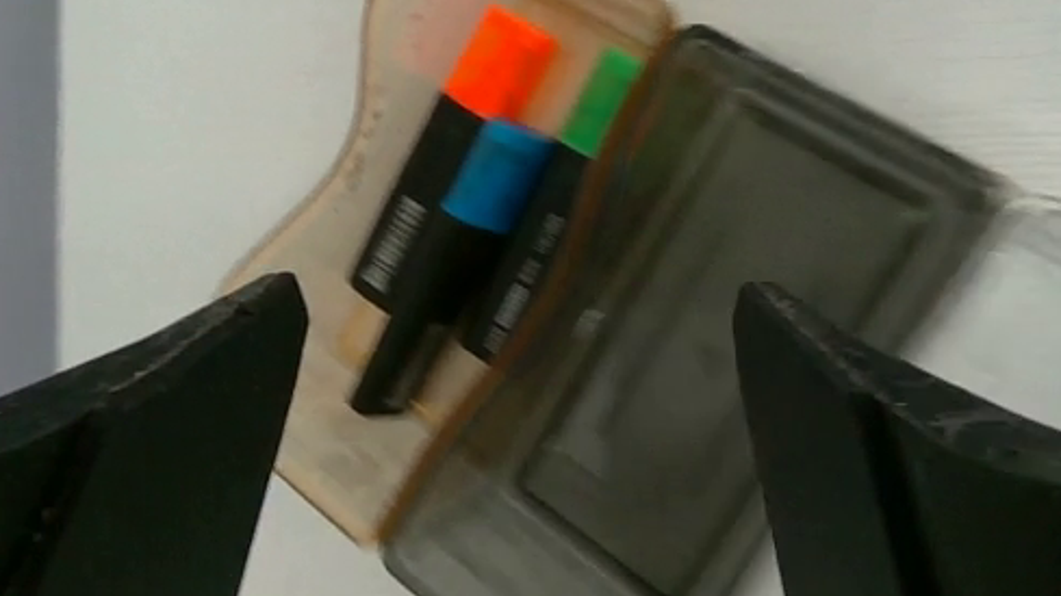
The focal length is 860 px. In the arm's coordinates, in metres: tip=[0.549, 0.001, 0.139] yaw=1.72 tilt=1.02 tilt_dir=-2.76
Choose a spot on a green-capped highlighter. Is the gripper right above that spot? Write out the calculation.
Green-capped highlighter: pixel (526, 265)
Going straight down, the gripper lands at: (670, 292)
Gap right in the picture ≈ -0.039 m
Gap up in the picture ≈ 0.008 m
Picture right, in the arm's axes = (cos(yaw), sin(yaw)) = (cos(1.72), sin(1.72)) = (-0.149, 0.989)
Picture up, in the arm's axes = (-sin(yaw), cos(yaw)) = (-0.989, -0.149)
Move = gap right · picture right + gap up · picture up = -0.039 · (-0.149, 0.989) + 0.008 · (-0.989, -0.149) = (-0.002, -0.040) m
New position = tip + move = (0.549, 0.001) + (-0.002, -0.040) = (0.547, -0.039) m
Distance to move = √((-0.002)² + (-0.040)²) = 0.040 m
Lined up (within 0.02 m)? 0.040 ≥ 0.02, so no
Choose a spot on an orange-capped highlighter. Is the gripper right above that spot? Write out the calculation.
Orange-capped highlighter: pixel (502, 66)
Going straight down, the gripper lands at: (670, 292)
Gap right in the picture ≈ -0.046 m
Gap up in the picture ≈ 0.069 m
Picture right, in the arm's axes = (cos(yaw), sin(yaw)) = (cos(1.72), sin(1.72)) = (-0.149, 0.989)
Picture up, in the arm's axes = (-sin(yaw), cos(yaw)) = (-0.989, -0.149)
Move = gap right · picture right + gap up · picture up = -0.046 · (-0.149, 0.989) + 0.069 · (-0.989, -0.149) = (-0.061, -0.056) m
New position = tip + move = (0.549, 0.001) + (-0.061, -0.056) = (0.488, -0.055) m
Distance to move = √((-0.061)² + (-0.056)²) = 0.083 m
Lined up (within 0.02 m)? 0.083 ≥ 0.02, so no
